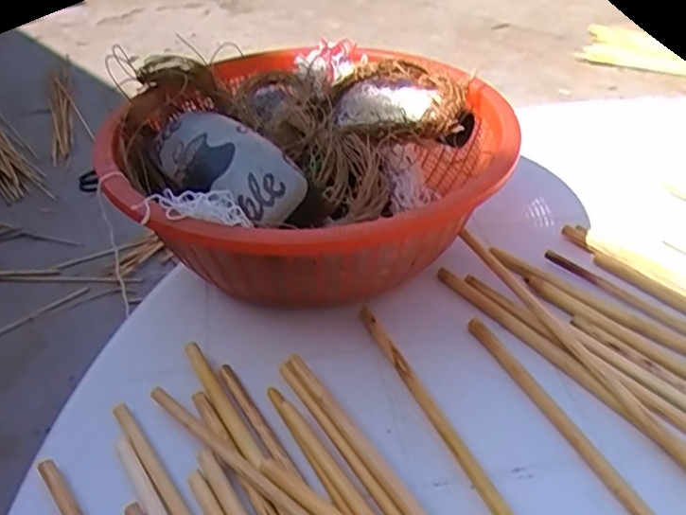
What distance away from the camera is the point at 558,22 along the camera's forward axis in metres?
2.067

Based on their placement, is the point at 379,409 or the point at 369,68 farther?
the point at 369,68

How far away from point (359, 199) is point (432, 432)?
0.131m

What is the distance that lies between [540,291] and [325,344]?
0.140 m

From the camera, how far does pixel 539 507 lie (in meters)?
0.302

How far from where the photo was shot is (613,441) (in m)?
0.319

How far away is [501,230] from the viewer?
457mm

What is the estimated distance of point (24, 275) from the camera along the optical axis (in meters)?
1.601

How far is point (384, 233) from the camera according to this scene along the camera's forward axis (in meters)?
0.327

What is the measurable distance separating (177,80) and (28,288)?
4.640 ft

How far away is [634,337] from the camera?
0.372 m

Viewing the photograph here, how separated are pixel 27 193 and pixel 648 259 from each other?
6.287ft

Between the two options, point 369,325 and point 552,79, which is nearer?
point 369,325

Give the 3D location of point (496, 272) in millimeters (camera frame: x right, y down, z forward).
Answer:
(99, 9, 409)

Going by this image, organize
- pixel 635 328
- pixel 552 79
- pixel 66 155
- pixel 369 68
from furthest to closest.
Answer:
pixel 552 79 → pixel 66 155 → pixel 369 68 → pixel 635 328

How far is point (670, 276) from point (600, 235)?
0.055m

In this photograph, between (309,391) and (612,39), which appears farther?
(612,39)

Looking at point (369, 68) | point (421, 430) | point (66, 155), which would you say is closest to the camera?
point (421, 430)

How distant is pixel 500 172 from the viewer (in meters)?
0.352

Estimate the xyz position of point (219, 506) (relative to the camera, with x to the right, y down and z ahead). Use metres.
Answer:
(-0.058, 0.117, 0.299)

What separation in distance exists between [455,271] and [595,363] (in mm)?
107

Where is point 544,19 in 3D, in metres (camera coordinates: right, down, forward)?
(0.662, -0.781, 2.075)

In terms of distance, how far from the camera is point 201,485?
0.306m
